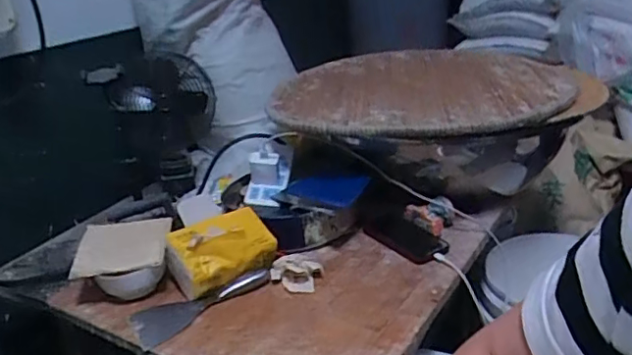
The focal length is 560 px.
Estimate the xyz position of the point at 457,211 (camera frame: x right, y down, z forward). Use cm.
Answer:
(25.6, 6.1, 102.1)

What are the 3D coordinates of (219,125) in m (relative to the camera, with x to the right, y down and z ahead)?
(-0.228, -0.124, 1.332)

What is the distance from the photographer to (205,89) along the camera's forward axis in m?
1.280

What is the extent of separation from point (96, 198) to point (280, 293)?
1.960ft

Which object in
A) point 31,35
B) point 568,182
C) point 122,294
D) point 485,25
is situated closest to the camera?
point 122,294

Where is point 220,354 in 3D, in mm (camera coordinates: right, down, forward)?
(-130, 240, 766)

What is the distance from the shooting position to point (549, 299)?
0.359m

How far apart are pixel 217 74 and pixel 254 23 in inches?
5.57

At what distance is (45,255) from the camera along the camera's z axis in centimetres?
113.3

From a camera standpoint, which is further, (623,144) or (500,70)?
(623,144)

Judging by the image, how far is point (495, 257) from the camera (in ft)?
3.692

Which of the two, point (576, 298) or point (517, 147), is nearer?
point (576, 298)

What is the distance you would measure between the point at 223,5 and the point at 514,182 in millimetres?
690

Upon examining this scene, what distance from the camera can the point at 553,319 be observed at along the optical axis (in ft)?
1.141

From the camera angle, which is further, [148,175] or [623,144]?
[623,144]

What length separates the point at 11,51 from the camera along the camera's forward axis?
109.4cm

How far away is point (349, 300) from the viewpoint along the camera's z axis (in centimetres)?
86.3

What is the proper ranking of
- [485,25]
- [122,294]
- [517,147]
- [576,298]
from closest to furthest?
[576,298] < [122,294] < [517,147] < [485,25]

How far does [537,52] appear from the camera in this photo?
189.7 cm

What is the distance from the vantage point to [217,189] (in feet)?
4.046

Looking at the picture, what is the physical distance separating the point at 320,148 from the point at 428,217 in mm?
254

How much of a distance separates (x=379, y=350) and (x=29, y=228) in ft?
2.871

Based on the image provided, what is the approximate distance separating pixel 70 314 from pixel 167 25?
60.0 centimetres
